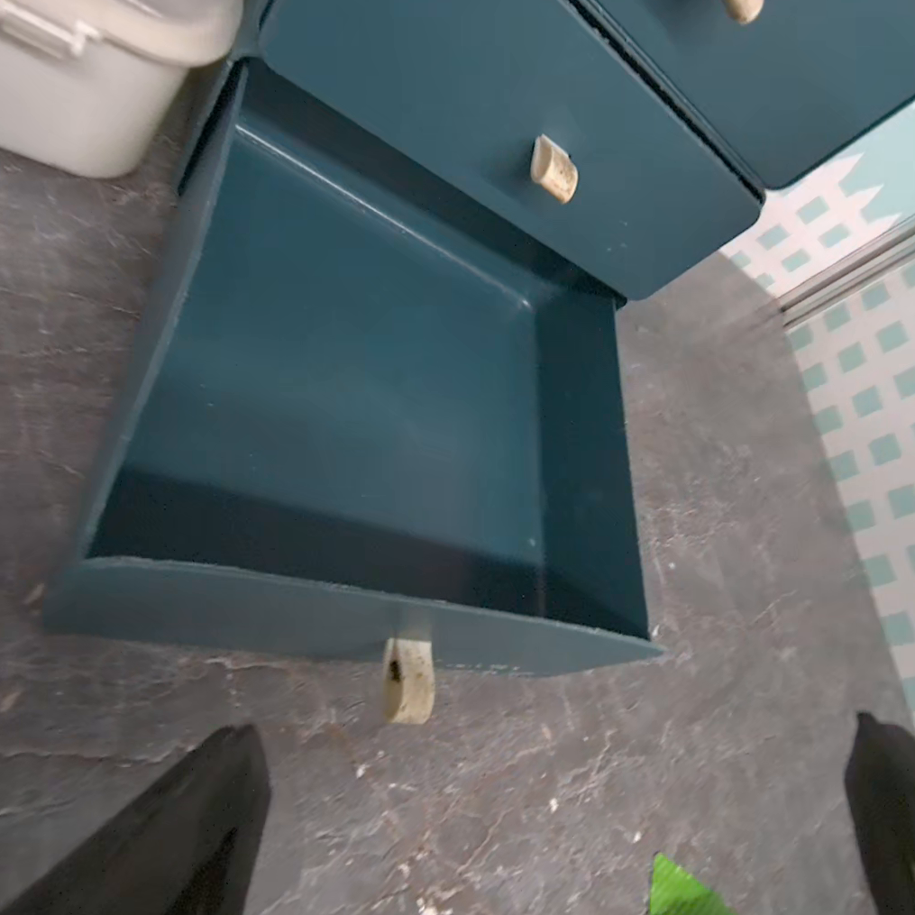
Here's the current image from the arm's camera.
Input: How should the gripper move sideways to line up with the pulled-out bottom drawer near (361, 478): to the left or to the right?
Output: Left
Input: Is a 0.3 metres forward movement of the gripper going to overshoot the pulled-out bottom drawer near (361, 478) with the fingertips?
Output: Yes
